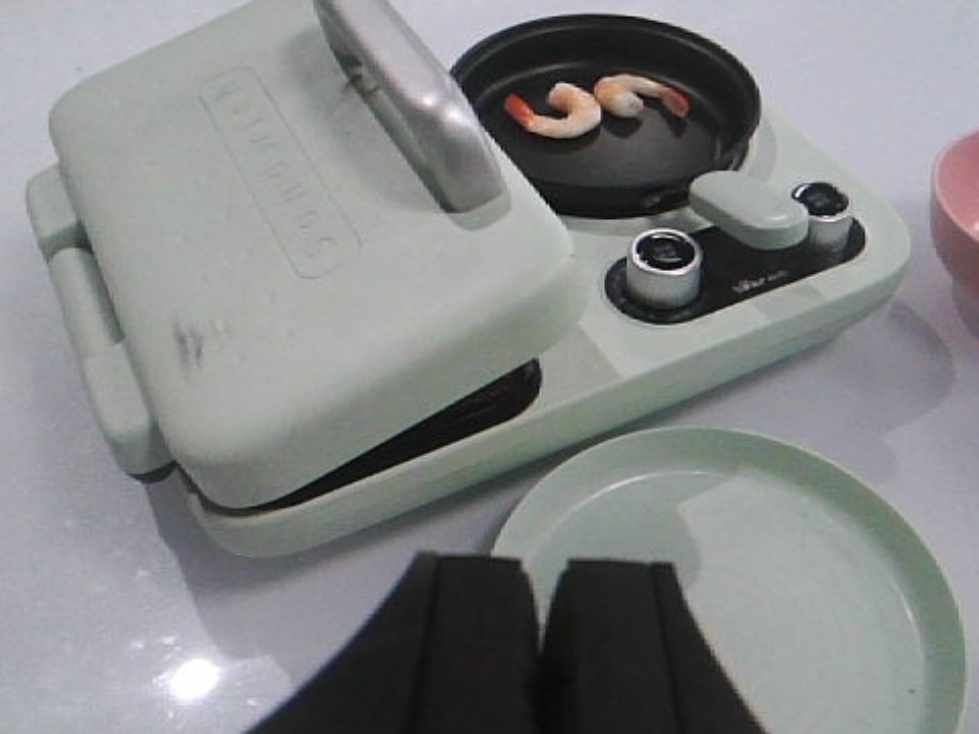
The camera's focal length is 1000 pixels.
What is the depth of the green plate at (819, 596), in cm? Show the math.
Real size ≈ 17.8 cm
Edges: (580, 455), (954, 733)
Size in pixels = √((954 − 580)² + (733 − 455)²) = 466 px
Depth = focal length × real size / size in pixels = 1000 × 17.8 / 466 = 38.2 cm
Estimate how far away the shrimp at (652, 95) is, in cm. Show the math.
Real size ≈ 5.0 cm
Edges: (595, 95), (684, 95)
Size in pixels = 684 − 595 = 89 px
Depth = focal length × real size / size in pixels = 1000 × 5.0 / 89 = 56.2 cm
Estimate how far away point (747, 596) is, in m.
0.407
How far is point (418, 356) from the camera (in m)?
0.353
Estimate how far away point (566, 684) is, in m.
0.092
